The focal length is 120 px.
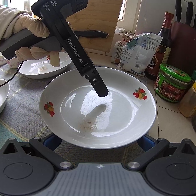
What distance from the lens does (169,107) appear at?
267 millimetres

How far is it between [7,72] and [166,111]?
53.8 cm

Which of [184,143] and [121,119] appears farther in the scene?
[121,119]

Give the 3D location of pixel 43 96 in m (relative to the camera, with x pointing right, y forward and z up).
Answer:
(-0.078, 0.151, 0.004)

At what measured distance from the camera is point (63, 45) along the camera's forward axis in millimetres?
127

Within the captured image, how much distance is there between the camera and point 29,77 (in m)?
0.279

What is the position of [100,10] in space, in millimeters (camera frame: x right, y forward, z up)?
(8, 337, 325)

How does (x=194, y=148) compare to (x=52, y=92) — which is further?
(x=52, y=92)

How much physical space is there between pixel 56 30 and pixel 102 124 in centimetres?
13.7

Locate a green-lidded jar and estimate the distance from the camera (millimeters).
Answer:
[172,84], 252 millimeters

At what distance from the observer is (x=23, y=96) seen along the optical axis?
245 mm

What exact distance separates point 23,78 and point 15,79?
31mm

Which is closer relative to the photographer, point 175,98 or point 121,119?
point 121,119

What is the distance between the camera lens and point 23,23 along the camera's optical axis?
12.8 centimetres

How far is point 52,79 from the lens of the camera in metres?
0.308

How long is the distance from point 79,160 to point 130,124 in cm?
9.2

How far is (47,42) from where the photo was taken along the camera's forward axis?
0.159 m

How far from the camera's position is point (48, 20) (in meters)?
0.119
